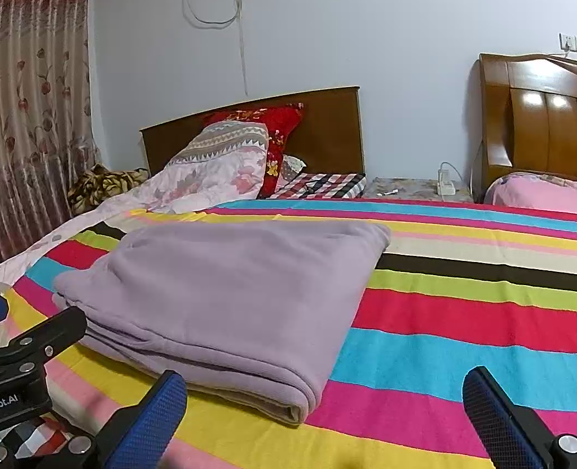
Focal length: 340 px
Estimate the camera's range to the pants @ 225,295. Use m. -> Looks like 0.258 metres.
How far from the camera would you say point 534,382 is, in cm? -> Point 534,382 sits about 17.2 centimetres away.
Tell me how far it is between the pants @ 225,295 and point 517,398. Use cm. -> Roughly 22.5 centimetres in a straight line.
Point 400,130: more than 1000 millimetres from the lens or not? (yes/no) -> yes
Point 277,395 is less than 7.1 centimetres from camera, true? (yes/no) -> no
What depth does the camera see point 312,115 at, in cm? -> About 172.0 centimetres from the camera.
